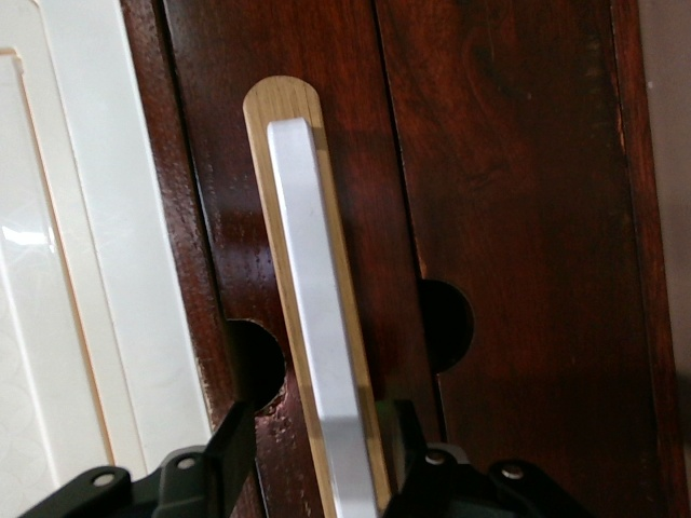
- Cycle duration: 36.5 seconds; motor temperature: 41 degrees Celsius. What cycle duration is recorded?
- The recorded cycle duration is 36.5 seconds.
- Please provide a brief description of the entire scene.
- The photo shows dark reddish-brown wooden panels with rounded cutouts along their edges, beside a glossy white surface on the left. A long white bar mounted on a light wood-coloured strip with a rounded end extends up from the bottom of the view. Black gripper parts are visible on either side of the bar at the lower edge.
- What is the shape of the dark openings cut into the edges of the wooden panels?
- Roughly semicircular
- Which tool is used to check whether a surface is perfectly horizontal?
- A spirit level
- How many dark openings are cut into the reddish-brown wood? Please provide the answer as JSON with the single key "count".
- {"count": 2}
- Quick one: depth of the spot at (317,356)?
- Approximately 0.137 m
